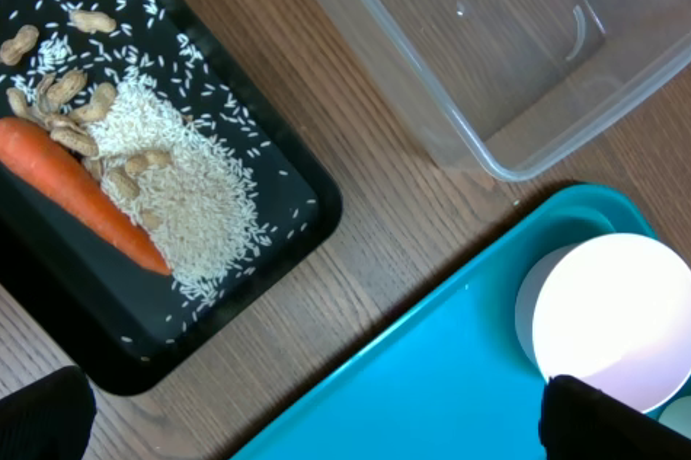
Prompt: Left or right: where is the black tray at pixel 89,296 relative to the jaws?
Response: Pretty sure it's left.

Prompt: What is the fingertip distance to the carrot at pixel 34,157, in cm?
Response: roughly 26 centimeters

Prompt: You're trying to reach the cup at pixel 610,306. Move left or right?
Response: Right, judging by the image.

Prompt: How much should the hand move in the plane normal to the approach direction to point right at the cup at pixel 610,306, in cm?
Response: It's 21 centimeters right and 12 centimeters down in the gripper's frame.

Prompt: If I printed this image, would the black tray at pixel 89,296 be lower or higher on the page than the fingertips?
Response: In the image, the black tray at pixel 89,296 appears higher than the fingertips.

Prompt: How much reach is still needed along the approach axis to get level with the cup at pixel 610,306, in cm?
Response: 20 centimeters more.

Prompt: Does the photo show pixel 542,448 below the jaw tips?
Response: Yes.

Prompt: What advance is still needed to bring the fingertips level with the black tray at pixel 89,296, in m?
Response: Around 0.19 meters forward.

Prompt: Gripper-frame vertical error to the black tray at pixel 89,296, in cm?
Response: Go 11 centimeters down.

